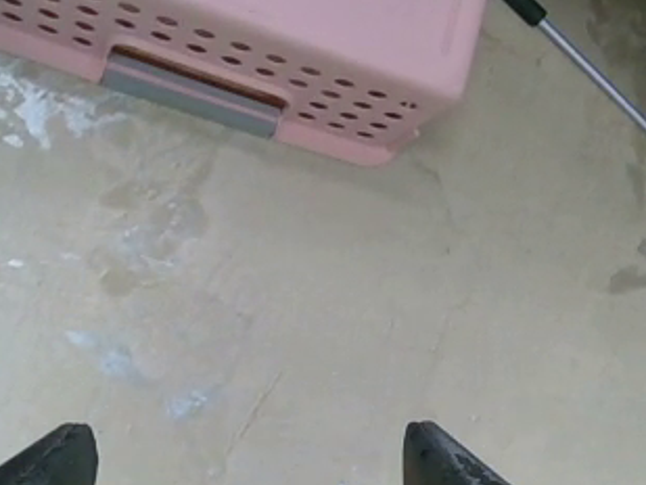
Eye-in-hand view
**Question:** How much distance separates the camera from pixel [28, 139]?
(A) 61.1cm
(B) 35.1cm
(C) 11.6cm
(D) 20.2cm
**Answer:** B

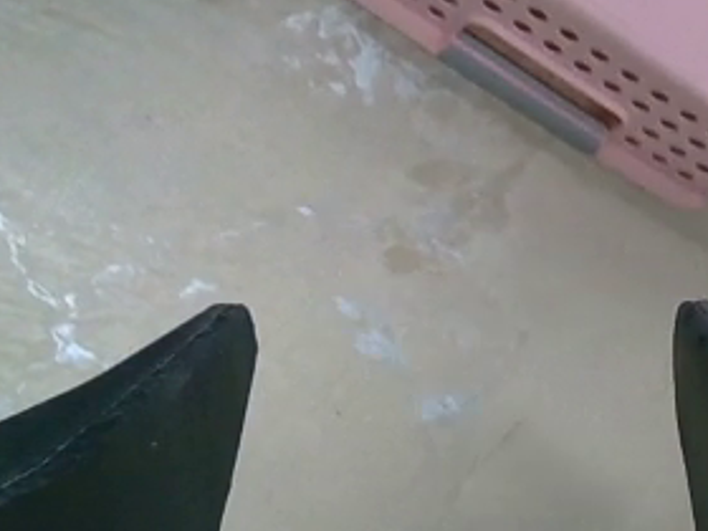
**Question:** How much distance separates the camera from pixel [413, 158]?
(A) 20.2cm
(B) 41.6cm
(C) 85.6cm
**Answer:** B

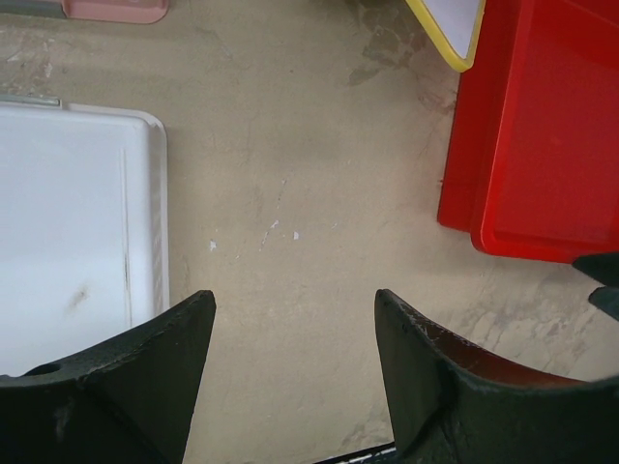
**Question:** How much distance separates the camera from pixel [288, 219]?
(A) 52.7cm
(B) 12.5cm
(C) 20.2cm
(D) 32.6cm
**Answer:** D

